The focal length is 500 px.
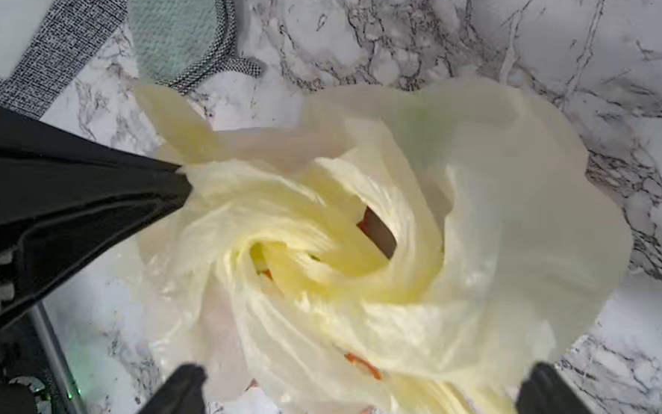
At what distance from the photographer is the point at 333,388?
21.2 centimetres

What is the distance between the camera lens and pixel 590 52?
34.8cm

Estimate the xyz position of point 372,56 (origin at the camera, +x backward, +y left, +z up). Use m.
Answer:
(-0.424, -0.037, 0.124)

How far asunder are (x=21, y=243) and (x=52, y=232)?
0.037ft

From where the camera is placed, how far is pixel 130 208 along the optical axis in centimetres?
19.4

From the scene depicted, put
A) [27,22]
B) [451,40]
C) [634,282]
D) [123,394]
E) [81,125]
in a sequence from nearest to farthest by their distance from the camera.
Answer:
1. [27,22]
2. [634,282]
3. [451,40]
4. [123,394]
5. [81,125]

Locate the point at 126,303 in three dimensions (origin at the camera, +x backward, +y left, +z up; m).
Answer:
(-0.479, 0.179, -0.075)

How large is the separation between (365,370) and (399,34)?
11.46 inches

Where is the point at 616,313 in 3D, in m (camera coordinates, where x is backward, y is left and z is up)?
(-0.316, -0.179, -0.060)

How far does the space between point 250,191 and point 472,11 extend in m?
0.282

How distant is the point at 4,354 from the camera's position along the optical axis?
0.517 metres

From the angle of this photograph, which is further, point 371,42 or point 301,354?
point 371,42

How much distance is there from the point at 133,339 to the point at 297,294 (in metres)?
0.310

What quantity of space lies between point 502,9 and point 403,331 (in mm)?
295

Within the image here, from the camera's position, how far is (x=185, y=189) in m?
0.203

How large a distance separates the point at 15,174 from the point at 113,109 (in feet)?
1.333

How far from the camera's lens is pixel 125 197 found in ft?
0.622

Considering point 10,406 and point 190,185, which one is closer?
point 190,185

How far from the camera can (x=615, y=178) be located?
32.8 cm

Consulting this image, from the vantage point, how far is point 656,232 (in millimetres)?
313

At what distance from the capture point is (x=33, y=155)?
176mm

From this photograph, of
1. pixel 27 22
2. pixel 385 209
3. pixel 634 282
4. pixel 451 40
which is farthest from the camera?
pixel 451 40

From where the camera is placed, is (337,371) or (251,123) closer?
(337,371)
